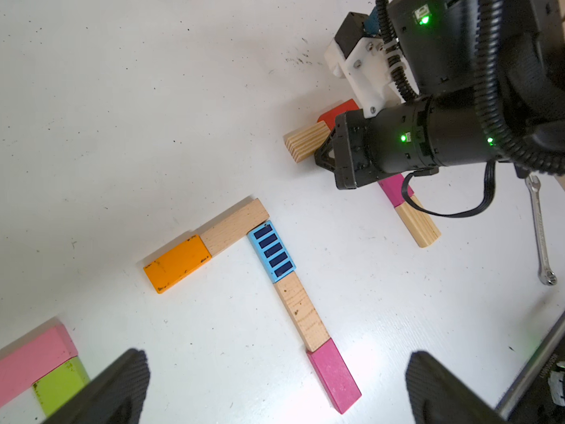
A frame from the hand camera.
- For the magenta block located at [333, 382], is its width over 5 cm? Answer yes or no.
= no
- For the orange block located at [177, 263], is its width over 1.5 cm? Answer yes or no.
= yes
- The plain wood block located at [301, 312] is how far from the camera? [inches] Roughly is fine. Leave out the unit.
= 11
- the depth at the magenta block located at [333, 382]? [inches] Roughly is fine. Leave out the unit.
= 10
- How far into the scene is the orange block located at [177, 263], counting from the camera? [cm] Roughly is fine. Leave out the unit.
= 26
